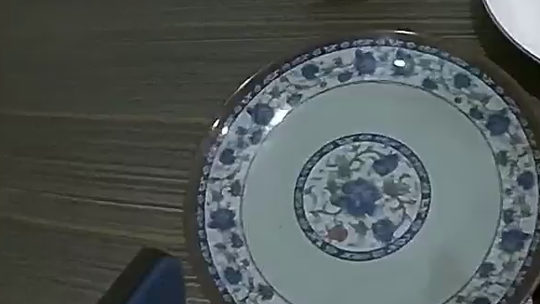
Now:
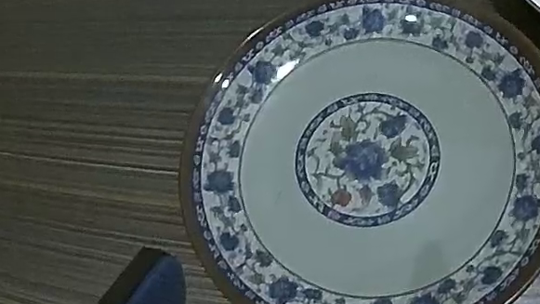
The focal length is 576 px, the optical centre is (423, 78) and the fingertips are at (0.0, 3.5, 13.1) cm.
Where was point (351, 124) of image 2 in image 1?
[346, 163]
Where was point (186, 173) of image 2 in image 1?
[190, 211]
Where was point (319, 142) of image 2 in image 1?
[315, 181]
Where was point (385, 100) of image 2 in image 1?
[378, 140]
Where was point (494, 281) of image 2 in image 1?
out of view
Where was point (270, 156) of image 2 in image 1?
[269, 194]
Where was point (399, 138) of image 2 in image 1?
[391, 175]
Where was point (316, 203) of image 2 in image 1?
[314, 238]
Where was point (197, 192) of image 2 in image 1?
[201, 229]
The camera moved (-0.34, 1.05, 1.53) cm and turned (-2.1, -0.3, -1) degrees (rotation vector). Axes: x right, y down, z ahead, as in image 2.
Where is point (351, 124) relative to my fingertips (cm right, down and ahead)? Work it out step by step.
In image 1: (346, 163)
Lens distortion: too large to triangulate
Estimated depth ≈ 29.5 cm
Right of the camera = (x - centre x) * depth / focal length = (351 - 423) * 29.5 / 576 = -3.7 cm
Down from the camera = (y - centre y) * depth / focal length = (124 - 78) * 29.5 / 576 = 2.4 cm
Offset = (right, down, depth) - fingertips = (-3.7, 2.4, 29.5) - (0.0, 3.5, 13.1) = (-3.7, -1.1, 16.4) cm
Between the fingers? no
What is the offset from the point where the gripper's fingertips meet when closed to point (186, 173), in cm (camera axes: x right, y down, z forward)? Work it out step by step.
In image 1: (190, 211)
Lens distortion: too large to triangulate
Estimated depth ≈ 26.8 cm
Right of the camera ≈ -11.9 cm
Down from the camera ≈ 4.7 cm
Offset = (right, down, depth) - fingertips = (-11.9, 4.7, 26.8) - (0.0, 3.5, 13.1) = (-11.9, 1.2, 13.7) cm
Between the fingers? no
